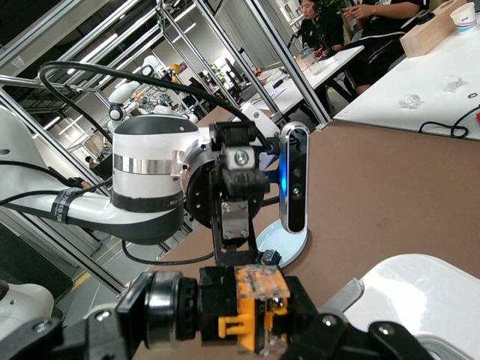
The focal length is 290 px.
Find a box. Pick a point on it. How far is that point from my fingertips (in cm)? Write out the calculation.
Where the fingertips would meet: pixel (222, 286), depth ≈ 16.4 cm
Box: pixel (418, 41), depth ≈ 113.9 cm
Ahead = object depth − fingertip depth = 113.9 − 16.4 = 97.5 cm
Right of the fingertips ≈ 71.2 cm
Down from the fingertips ≈ -61.3 cm
Straight-line distance = √(ahead² + right² + down²) = √(97.5² + 71.2² + (-61.3)²) = 135.4 cm
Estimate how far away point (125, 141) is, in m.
0.299
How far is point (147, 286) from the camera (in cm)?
13.7
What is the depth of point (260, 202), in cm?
25.7
